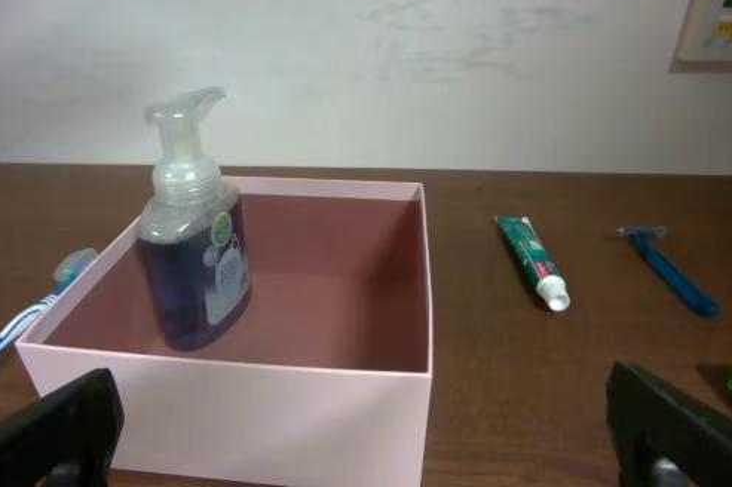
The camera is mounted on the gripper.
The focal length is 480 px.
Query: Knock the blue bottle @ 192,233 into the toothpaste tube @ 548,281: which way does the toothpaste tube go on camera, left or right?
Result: Right.
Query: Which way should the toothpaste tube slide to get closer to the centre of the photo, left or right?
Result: Left.
